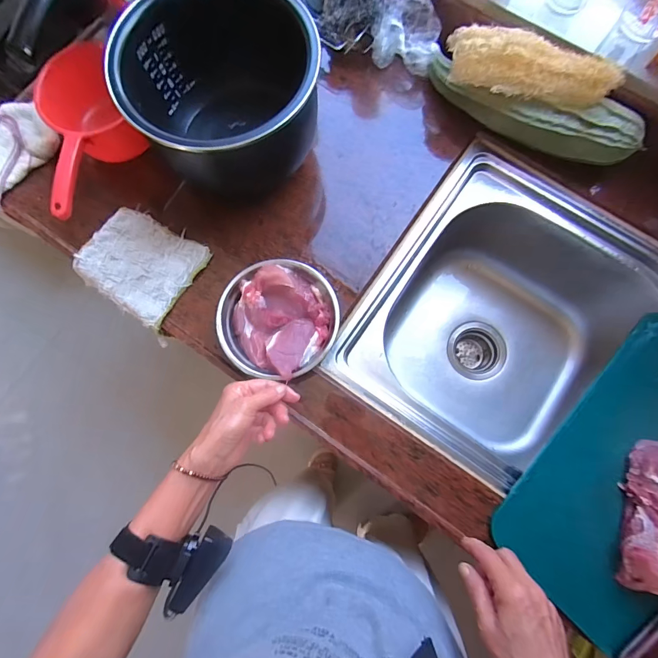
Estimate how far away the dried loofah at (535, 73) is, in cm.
46.5
